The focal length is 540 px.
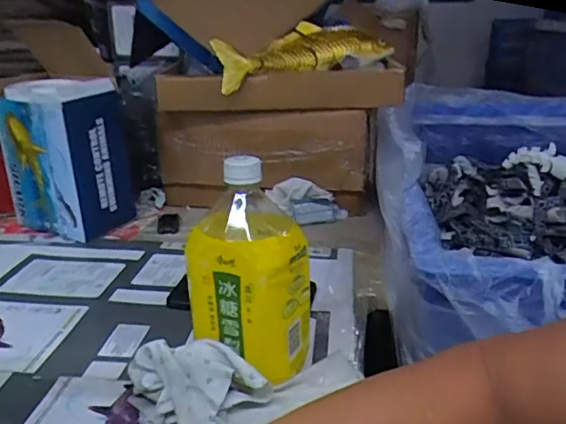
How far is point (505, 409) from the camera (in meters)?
0.315

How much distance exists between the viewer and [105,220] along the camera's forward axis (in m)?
0.810

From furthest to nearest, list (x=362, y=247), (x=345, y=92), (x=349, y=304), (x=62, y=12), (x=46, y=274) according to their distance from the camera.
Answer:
1. (x=62, y=12)
2. (x=345, y=92)
3. (x=362, y=247)
4. (x=46, y=274)
5. (x=349, y=304)

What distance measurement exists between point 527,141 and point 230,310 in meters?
0.974

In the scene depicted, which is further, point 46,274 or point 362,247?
point 362,247

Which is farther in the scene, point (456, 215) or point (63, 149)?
point (456, 215)

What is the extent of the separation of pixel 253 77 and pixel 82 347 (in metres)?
0.441

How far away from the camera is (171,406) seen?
1.434ft

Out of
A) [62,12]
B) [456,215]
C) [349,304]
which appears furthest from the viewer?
[456,215]

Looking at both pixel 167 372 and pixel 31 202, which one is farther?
pixel 31 202

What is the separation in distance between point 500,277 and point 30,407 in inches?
16.74

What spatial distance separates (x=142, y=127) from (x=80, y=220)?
22.4 cm

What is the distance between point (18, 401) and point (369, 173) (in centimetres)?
59.1

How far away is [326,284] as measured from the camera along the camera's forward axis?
2.156 feet

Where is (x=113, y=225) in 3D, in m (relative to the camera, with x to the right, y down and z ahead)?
(-0.260, 0.021, 0.824)

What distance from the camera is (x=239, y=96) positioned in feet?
2.643

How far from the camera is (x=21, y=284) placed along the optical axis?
66.9 centimetres

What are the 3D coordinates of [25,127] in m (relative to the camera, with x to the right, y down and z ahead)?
(-0.361, -0.118, 0.753)

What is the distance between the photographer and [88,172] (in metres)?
0.766

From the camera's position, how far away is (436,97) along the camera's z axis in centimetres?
115.6

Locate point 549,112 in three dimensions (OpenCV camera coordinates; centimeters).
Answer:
(57.9, -21.7, 117.1)

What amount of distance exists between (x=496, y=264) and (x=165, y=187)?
1.961ft

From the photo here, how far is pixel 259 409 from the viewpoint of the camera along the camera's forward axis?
43.3cm
